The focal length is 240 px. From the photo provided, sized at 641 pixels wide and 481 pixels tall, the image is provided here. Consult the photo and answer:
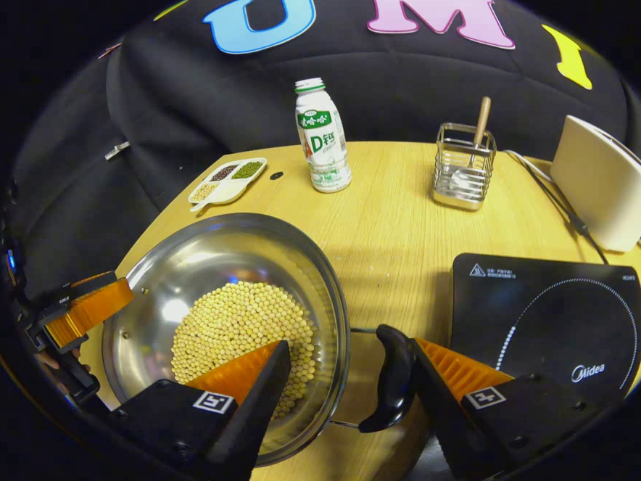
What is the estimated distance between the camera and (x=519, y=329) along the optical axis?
113 mm

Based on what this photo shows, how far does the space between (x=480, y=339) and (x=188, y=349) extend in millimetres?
278

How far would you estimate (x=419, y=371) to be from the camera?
0.099 m

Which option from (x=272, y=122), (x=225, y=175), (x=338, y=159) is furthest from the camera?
(x=272, y=122)

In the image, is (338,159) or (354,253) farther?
(338,159)

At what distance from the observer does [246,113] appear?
540 mm

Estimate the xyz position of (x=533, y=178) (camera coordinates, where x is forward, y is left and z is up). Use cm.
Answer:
(29.3, -40.4, 14.2)

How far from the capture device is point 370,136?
58.6 cm

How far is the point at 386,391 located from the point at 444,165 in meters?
0.292

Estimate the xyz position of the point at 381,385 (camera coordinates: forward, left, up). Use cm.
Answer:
(10.1, -3.1, -9.0)

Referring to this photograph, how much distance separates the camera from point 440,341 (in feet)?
0.570

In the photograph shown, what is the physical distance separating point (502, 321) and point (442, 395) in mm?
101

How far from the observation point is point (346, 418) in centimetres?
14.3

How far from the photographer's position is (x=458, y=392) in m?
0.066

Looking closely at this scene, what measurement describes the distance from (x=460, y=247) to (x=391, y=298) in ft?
0.370

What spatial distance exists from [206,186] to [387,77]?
0.533m

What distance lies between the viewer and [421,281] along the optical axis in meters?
0.227

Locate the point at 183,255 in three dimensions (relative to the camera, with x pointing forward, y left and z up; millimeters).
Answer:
(242, 162, -18)

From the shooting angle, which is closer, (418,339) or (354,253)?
(418,339)

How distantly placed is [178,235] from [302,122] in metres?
0.231

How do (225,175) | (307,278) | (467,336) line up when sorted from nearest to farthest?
1. (467,336)
2. (307,278)
3. (225,175)

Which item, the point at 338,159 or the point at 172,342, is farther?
the point at 338,159

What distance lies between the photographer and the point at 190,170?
0.652m
